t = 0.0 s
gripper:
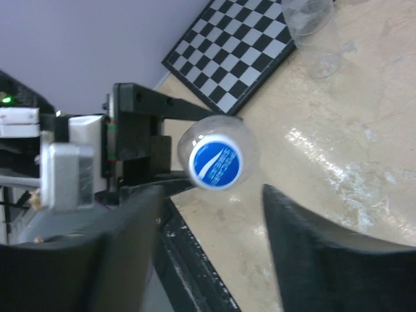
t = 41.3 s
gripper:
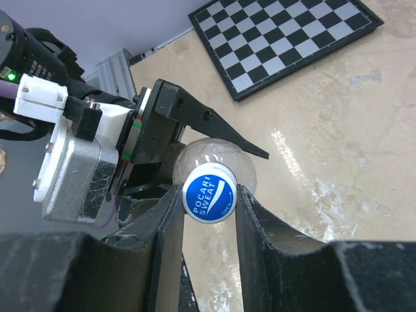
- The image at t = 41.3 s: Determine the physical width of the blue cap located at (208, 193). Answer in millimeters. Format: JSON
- {"result_mm": 27}
